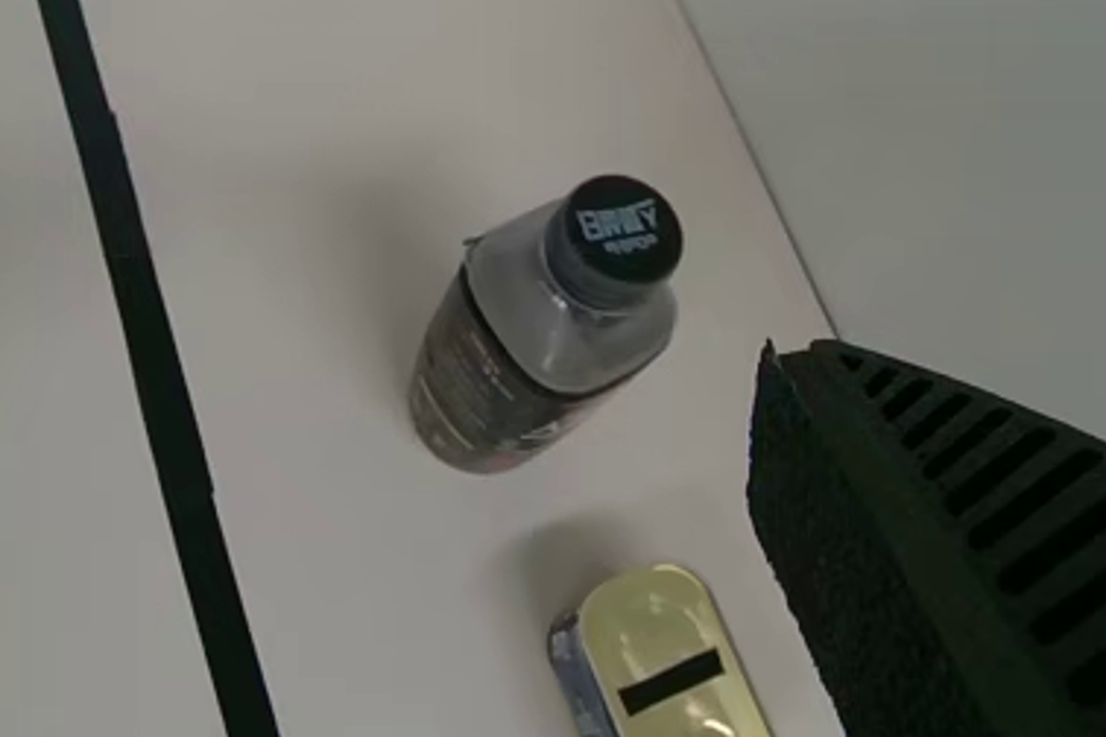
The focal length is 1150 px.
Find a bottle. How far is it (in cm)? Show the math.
Pixel: (560, 305)
Edges: (478, 240), (605, 393)
Apparent size = sqrt((605 - 478)**2 + (393 - 240)**2) = 199 px
Actual size ~ 6.5 cm
Distance from the camera = focal length * actual size / apparent size = 1150 * 6.5 / 199 = 37.6 cm
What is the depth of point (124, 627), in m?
0.422
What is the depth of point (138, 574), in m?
0.431
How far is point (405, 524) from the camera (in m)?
0.464
